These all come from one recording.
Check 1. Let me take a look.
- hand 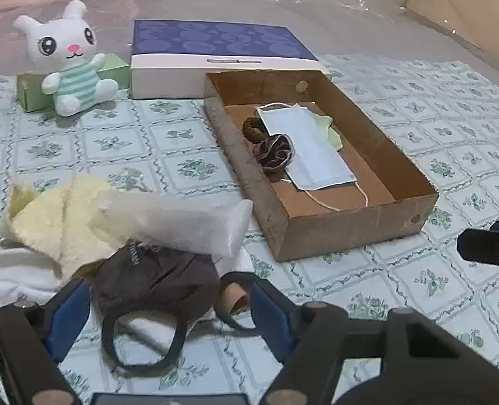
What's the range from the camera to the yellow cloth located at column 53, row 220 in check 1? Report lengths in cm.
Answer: Maybe 35.3 cm.
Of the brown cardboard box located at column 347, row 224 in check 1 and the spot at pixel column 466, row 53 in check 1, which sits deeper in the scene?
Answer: The spot at pixel column 466, row 53 in check 1 lies farther out.
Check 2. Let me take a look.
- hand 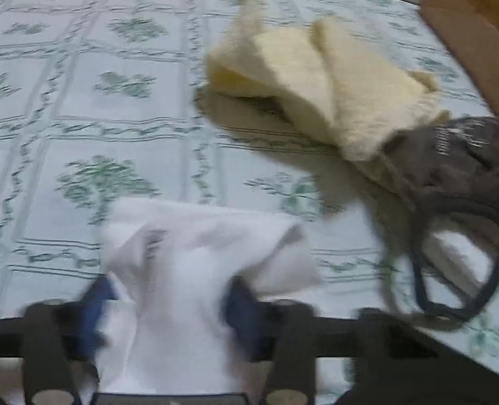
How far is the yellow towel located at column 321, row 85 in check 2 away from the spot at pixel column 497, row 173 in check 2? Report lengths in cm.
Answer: The distance is about 10.7 cm.
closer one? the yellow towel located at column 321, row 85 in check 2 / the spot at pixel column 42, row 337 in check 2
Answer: I'd say the spot at pixel column 42, row 337 in check 2.
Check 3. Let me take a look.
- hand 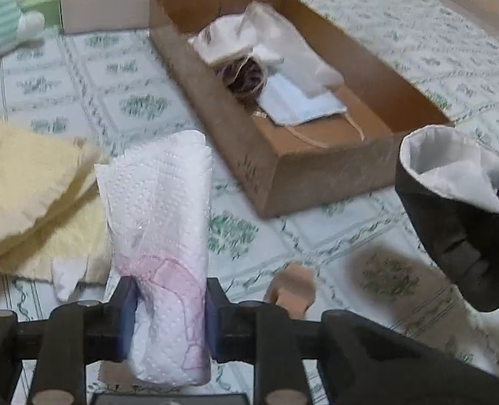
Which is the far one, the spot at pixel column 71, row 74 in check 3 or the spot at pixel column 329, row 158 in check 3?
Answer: Probably the spot at pixel column 71, row 74 in check 3.
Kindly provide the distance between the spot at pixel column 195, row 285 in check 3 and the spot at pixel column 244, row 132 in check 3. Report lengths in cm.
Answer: ~18.9 cm
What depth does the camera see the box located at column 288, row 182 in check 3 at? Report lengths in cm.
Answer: I'd estimate 29.1 cm.
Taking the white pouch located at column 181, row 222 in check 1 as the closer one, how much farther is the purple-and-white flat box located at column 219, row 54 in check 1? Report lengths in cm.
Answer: 36.1 cm more distance.
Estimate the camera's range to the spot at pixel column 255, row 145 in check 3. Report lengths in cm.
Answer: The camera is 29.3 cm from the spot at pixel column 255, row 145 in check 3.
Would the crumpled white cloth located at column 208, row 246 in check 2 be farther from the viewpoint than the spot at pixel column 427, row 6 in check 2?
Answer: No.
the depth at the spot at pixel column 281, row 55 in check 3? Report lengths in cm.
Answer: Depth: 43.8 cm.
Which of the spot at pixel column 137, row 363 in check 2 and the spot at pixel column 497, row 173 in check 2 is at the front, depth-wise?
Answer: The closer one is the spot at pixel column 137, row 363 in check 2.
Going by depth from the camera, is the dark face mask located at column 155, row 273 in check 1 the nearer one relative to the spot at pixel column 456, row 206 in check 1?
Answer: Yes.
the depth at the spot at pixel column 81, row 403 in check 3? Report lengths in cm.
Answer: It's 5.8 cm away.
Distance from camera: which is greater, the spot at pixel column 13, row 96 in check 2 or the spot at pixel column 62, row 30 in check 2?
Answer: Looks like the spot at pixel column 62, row 30 in check 2.
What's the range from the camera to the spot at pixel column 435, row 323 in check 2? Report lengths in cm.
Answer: Close to 17.9 cm.
